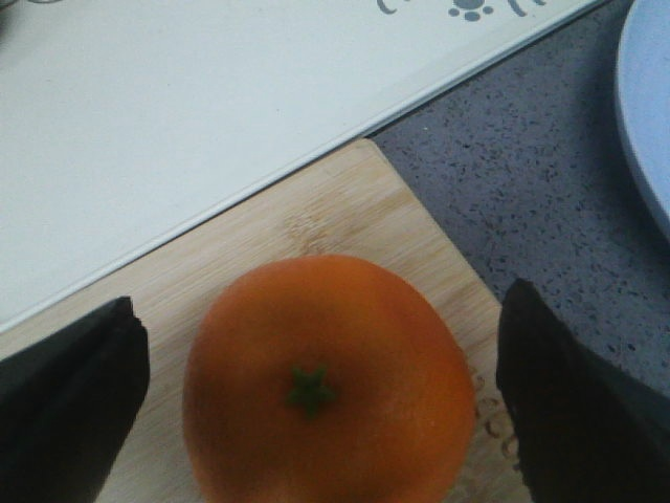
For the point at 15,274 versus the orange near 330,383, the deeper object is the point at 15,274.
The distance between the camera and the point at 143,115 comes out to 232 mm.
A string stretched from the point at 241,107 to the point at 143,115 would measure 44 mm.
